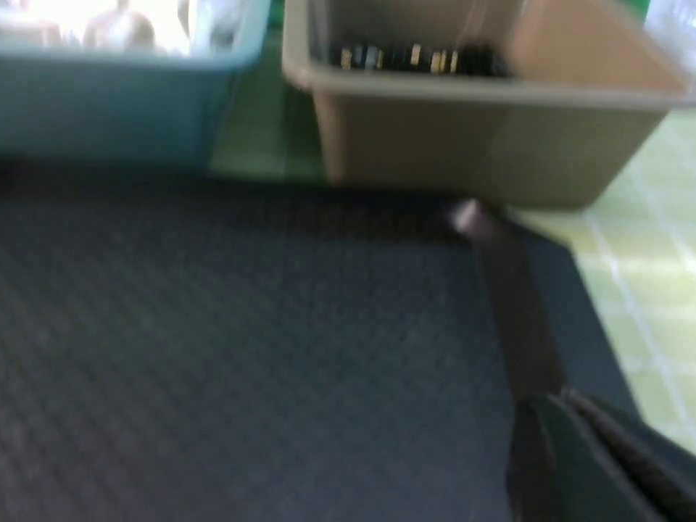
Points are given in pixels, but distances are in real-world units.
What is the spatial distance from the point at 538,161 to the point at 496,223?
0.04m

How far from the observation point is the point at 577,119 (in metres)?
0.36

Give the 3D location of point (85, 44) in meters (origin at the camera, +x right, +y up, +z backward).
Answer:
(-0.149, 0.123, -0.373)

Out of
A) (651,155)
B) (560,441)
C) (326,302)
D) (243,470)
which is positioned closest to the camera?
(560,441)

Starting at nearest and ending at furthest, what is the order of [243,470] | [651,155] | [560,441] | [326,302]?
[560,441], [243,470], [326,302], [651,155]

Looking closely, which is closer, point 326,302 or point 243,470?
point 243,470

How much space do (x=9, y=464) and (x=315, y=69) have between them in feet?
0.78

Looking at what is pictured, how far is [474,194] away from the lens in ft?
1.31

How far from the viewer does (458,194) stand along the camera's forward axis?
40.0 centimetres

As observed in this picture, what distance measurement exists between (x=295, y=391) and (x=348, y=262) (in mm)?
95

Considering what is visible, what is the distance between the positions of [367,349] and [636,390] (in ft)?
0.41

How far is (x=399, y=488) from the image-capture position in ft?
0.82

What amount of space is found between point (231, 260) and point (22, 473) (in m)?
0.15

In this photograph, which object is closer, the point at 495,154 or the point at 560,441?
the point at 560,441

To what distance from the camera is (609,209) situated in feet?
1.43

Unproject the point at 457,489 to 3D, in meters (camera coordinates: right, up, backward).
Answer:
(0.042, -0.087, -0.252)

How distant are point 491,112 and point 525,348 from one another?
0.412 feet

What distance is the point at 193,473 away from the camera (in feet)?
0.80

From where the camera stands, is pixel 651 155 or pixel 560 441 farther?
pixel 651 155

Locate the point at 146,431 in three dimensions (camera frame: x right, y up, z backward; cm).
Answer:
(-7.9, -6.7, -25.5)

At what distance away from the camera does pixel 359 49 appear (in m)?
0.59

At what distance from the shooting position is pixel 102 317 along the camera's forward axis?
0.987 ft

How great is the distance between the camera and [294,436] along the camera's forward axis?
10.31 inches
